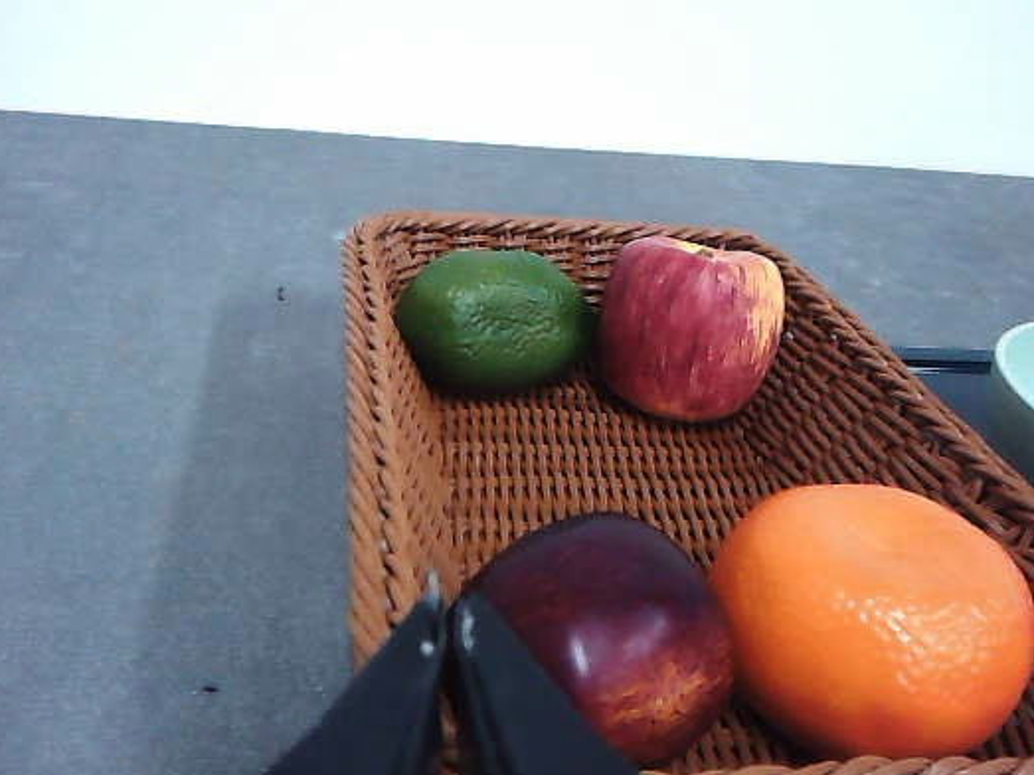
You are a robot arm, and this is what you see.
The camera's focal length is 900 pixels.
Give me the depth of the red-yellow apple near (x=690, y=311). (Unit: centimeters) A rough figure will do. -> Around 33 centimeters
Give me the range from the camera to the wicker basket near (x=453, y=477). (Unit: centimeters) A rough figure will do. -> Around 33 centimeters
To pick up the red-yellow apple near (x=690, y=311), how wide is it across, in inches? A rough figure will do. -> Around 3 inches
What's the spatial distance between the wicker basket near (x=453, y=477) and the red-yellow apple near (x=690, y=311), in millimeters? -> Around 107 millimeters
